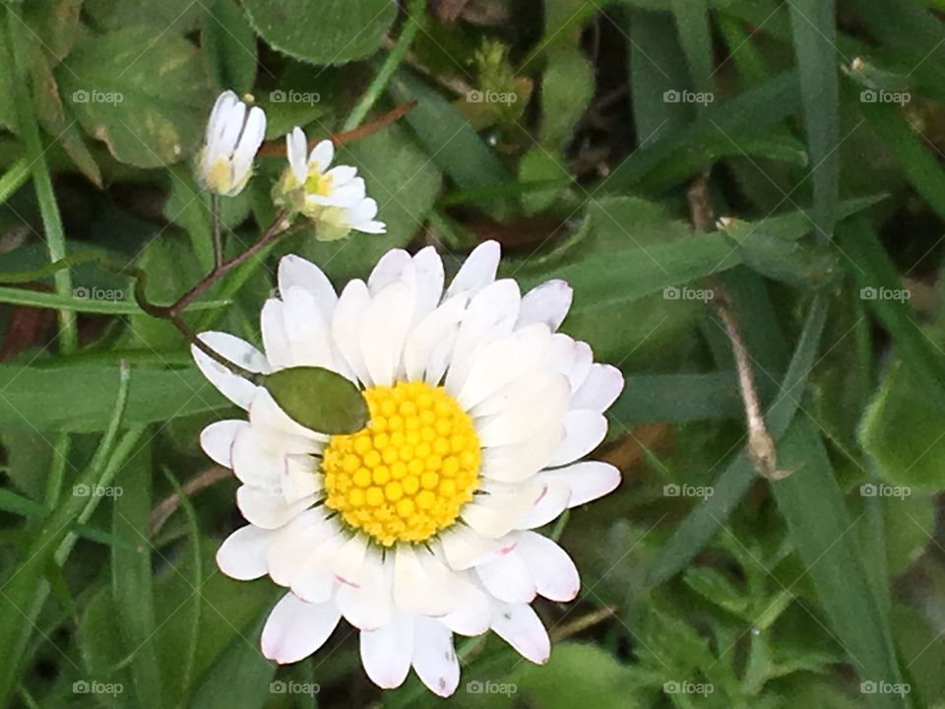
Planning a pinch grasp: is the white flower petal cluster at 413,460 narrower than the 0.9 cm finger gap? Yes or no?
No.
